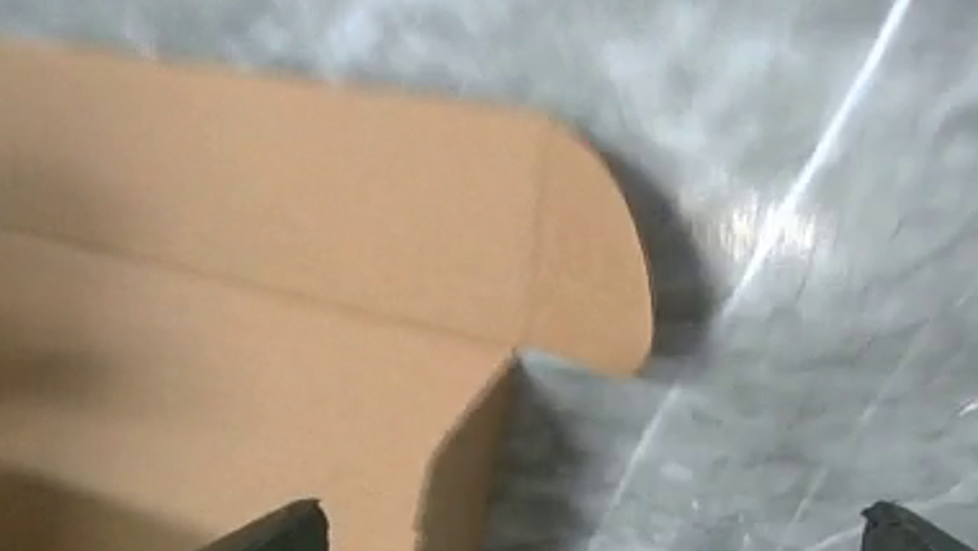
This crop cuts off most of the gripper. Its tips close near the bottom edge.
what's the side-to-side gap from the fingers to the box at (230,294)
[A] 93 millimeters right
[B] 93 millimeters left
[B] 93 millimeters left

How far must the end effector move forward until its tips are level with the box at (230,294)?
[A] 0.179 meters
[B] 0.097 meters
[B] 0.097 meters

